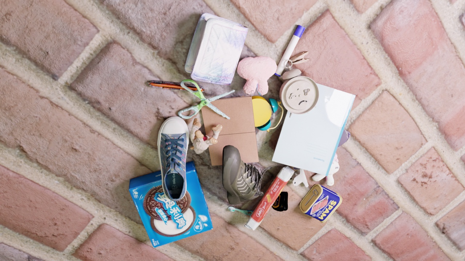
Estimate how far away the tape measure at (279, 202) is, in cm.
109.1
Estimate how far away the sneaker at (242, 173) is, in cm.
95.8
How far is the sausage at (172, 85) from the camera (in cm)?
87.3
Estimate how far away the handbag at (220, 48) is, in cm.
83.5
